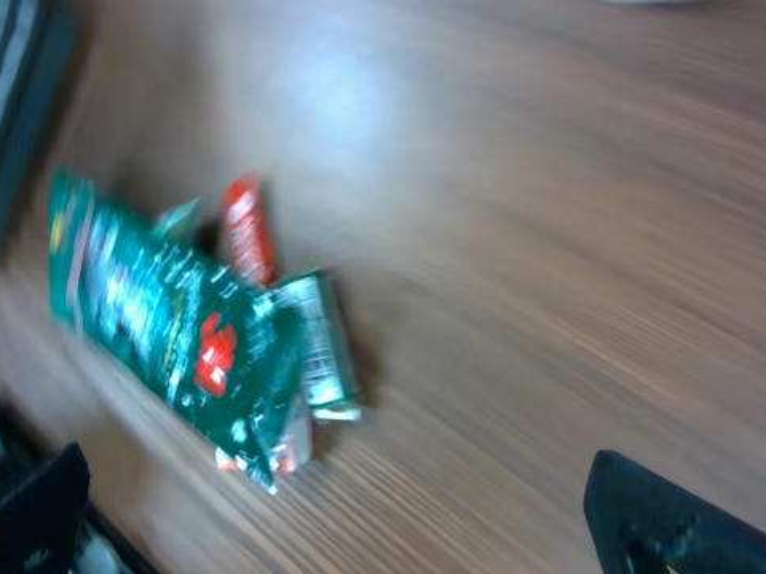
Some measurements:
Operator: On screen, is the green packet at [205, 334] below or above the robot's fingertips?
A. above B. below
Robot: A.
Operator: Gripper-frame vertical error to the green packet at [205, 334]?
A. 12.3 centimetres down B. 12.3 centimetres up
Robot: A.
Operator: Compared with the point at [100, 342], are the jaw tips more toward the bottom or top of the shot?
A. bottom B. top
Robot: A.
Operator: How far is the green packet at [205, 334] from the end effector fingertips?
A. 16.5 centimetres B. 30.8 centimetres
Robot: B.
